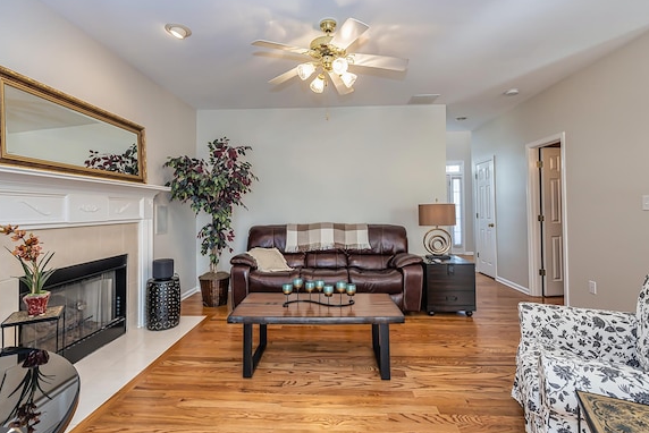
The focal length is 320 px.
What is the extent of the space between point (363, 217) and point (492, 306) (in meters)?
1.91

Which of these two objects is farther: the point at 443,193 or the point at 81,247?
the point at 443,193

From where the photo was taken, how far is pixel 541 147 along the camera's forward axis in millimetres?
4259

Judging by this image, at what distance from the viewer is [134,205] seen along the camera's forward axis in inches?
119

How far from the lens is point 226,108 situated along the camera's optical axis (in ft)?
14.7

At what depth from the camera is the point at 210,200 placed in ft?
12.5

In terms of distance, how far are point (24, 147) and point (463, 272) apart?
389 cm

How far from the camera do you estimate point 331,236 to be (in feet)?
13.7

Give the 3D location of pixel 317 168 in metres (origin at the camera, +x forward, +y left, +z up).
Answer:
(4.56, 0.11, 0.69)

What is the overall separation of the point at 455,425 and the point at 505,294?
3174 millimetres

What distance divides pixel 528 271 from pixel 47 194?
17.0ft

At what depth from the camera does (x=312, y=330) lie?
124 inches

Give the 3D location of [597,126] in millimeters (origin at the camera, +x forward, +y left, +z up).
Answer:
(3180, -2658, 884)

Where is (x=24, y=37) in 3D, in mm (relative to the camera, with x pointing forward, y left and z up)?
(2022, 1937, 1155)

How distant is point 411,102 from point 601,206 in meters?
2.38

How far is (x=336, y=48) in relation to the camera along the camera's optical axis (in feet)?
7.08

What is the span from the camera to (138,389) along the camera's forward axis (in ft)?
6.84

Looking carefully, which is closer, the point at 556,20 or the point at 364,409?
the point at 364,409

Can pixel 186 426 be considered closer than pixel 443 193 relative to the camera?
Yes

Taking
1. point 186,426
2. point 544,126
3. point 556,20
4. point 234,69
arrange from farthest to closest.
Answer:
1. point 544,126
2. point 234,69
3. point 556,20
4. point 186,426

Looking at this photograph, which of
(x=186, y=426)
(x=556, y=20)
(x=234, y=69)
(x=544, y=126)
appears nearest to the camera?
(x=186, y=426)

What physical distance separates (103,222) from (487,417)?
9.99ft

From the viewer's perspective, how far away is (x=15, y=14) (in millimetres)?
1954
